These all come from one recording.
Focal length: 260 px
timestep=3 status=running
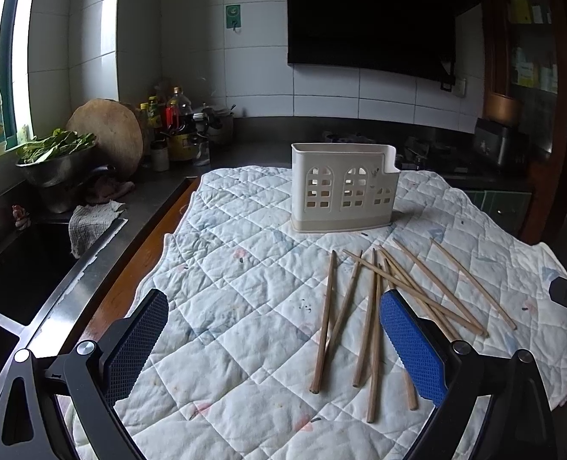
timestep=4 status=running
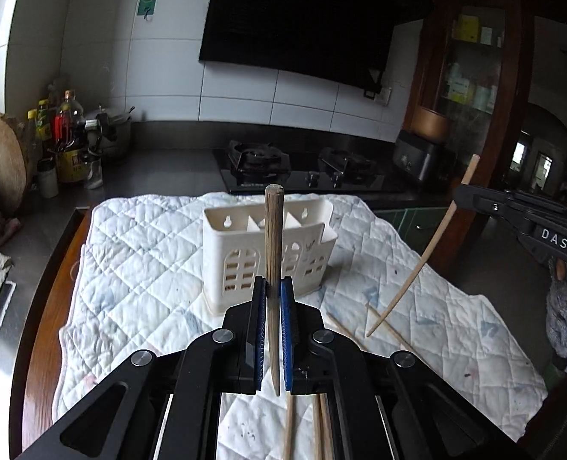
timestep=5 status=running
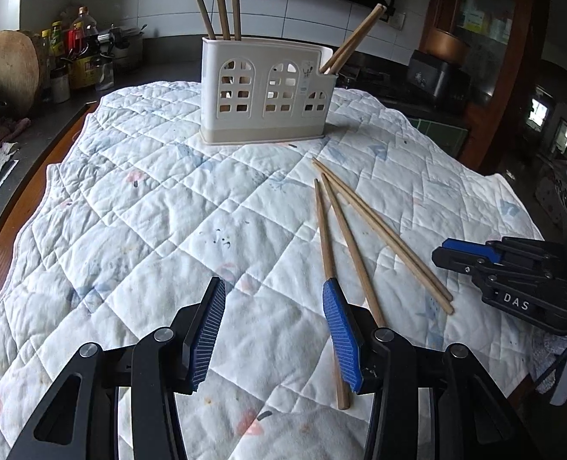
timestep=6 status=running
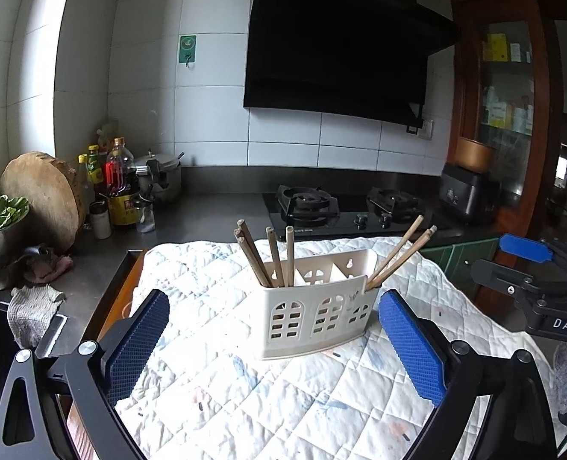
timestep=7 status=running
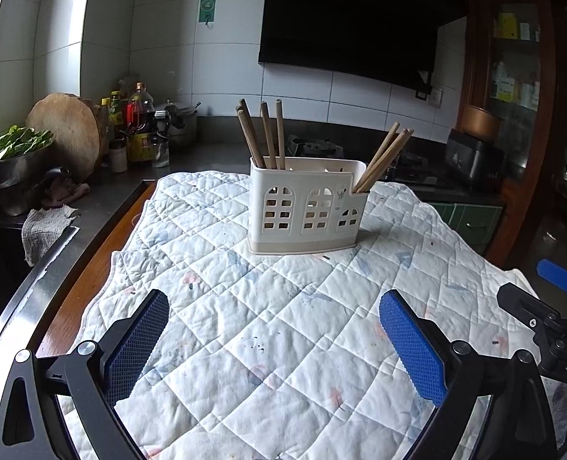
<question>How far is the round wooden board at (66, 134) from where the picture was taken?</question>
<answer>52.6 cm from the camera.</answer>
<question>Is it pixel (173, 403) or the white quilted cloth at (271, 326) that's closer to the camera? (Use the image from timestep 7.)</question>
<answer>I'd say pixel (173, 403).</answer>
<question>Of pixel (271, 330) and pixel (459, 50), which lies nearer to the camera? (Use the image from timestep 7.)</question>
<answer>I'd say pixel (271, 330).</answer>
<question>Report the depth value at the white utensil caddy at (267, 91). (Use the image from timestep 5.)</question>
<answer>It's about 30.0 cm away.</answer>
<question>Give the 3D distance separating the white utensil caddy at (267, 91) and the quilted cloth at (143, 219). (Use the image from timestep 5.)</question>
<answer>About 21.5 cm, straight-line.</answer>
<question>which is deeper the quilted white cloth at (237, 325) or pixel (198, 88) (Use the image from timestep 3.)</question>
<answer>Pixel (198, 88) is farther.</answer>
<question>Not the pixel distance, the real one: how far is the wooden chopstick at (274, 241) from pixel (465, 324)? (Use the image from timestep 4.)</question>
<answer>That's roughly 47.9 cm.</answer>
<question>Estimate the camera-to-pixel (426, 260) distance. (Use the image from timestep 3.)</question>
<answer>Roughly 37.8 cm.</answer>
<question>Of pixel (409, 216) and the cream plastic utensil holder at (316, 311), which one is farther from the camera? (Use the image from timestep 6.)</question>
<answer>I'd go with pixel (409, 216).</answer>
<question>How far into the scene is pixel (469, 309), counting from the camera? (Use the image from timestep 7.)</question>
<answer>Depth: 32.8 cm.</answer>
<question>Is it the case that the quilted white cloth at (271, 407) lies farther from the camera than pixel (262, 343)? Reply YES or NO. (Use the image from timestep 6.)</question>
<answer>NO</answer>
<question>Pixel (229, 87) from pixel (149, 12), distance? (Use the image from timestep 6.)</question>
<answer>It comes to 54.3 cm.</answer>
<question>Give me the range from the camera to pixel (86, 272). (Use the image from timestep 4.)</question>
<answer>34.6 cm from the camera.</answer>
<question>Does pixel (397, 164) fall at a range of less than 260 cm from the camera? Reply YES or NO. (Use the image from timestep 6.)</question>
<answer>YES</answer>
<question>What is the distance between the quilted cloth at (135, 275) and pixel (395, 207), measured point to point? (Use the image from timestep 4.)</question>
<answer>approx 89.8 cm</answer>
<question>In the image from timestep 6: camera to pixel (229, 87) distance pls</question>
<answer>Around 96.8 cm.</answer>
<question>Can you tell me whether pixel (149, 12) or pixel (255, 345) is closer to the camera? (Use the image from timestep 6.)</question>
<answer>Pixel (255, 345) is closer.</answer>
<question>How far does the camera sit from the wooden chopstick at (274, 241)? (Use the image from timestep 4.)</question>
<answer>The depth is 10.9 cm.</answer>
